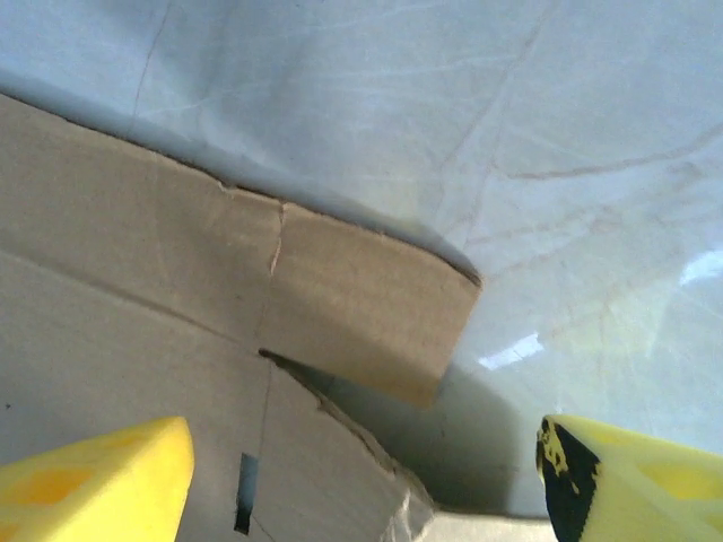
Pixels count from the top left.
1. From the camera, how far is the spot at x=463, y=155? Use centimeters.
Estimated at 8.6 centimeters.
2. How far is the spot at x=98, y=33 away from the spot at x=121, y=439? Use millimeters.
Best guess: 89 millimeters.
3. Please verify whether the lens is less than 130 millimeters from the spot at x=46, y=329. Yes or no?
No.
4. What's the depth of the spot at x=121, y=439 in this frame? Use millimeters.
About 81 millimeters.
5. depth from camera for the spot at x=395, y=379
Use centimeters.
12.3 centimeters, roughly.
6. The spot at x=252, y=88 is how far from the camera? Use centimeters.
9.4 centimeters, roughly.
